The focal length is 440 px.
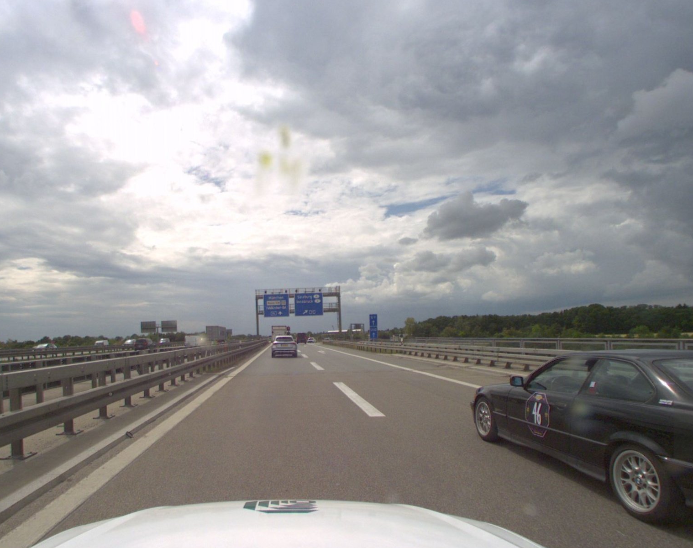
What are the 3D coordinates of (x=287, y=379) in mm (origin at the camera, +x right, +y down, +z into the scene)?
(-2022, 3552, 14673)

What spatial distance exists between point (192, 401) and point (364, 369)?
35.6 ft

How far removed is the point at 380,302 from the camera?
47.4m

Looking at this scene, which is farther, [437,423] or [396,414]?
[396,414]

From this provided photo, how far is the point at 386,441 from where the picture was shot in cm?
620

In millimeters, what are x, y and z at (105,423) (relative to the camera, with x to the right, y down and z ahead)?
(-4036, 2452, 6679)

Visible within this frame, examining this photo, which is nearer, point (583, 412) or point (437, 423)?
point (583, 412)

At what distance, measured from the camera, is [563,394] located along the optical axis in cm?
489

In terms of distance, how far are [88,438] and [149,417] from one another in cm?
177

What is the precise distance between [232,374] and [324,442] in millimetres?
11683

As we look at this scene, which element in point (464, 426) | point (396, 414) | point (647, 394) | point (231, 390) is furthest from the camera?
point (231, 390)

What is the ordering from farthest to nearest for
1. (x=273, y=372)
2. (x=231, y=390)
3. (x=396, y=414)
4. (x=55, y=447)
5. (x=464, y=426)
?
(x=273, y=372)
(x=231, y=390)
(x=396, y=414)
(x=464, y=426)
(x=55, y=447)

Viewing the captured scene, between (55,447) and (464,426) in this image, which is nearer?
(55,447)

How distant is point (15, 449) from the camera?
4654 millimetres

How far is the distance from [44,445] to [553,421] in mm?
6259

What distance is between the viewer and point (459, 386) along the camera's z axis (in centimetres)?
1297

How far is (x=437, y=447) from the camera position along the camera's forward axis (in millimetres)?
5879

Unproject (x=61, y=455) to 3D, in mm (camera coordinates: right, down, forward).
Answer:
(-3486, 2179, 4752)

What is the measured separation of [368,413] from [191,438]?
3.58 metres

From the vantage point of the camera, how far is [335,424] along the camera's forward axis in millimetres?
7293

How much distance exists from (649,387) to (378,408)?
18.3 ft

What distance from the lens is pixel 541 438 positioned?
5.10m

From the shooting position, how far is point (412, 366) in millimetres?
21445
